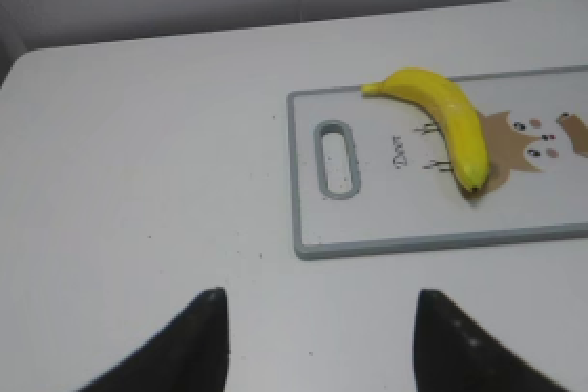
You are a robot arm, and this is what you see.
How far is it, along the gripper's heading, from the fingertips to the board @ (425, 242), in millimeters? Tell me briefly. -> The board @ (425, 242) is 266 millimetres ahead.
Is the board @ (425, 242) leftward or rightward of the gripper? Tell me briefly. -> The answer is right.
